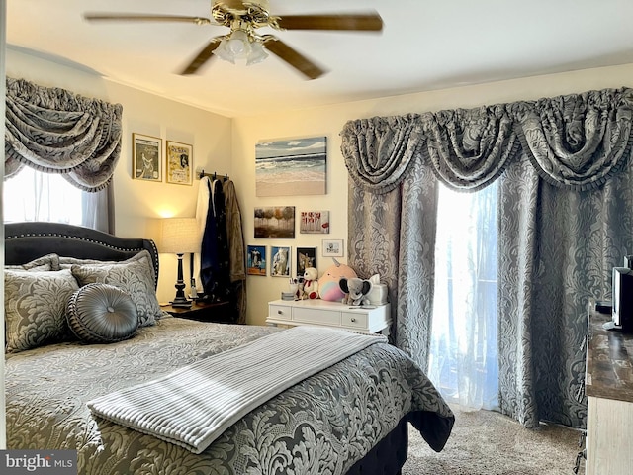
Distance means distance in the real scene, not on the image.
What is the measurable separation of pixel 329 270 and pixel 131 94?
214 cm

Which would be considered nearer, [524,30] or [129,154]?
[524,30]

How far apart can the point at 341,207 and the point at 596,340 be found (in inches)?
96.8

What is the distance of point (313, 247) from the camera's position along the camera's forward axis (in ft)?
14.1

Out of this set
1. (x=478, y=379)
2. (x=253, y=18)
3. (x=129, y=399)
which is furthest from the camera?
(x=478, y=379)

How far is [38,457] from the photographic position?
80 centimetres

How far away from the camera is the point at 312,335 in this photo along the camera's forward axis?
8.22ft

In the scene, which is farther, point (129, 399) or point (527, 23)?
point (527, 23)

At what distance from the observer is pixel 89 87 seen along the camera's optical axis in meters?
3.38

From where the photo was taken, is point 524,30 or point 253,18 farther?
point 524,30

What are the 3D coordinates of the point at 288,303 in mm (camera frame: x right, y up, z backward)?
(-236, -550, -3936)

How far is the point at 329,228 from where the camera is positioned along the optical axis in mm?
4230

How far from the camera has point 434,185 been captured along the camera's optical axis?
12.3ft

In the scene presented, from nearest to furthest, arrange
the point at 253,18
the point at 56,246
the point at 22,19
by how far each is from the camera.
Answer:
the point at 253,18, the point at 22,19, the point at 56,246

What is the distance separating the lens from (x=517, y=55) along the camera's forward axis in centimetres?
297

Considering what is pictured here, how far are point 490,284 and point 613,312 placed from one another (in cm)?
123

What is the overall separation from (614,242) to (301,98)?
102 inches

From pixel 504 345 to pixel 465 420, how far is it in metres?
0.61

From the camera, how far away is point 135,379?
1918 mm

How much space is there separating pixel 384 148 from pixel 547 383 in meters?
2.14

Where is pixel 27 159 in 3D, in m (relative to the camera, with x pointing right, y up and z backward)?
(-1.78, 0.48, -2.90)

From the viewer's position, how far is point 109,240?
11.1 ft

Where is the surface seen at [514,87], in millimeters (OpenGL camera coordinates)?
(1464, 1106, -3473)
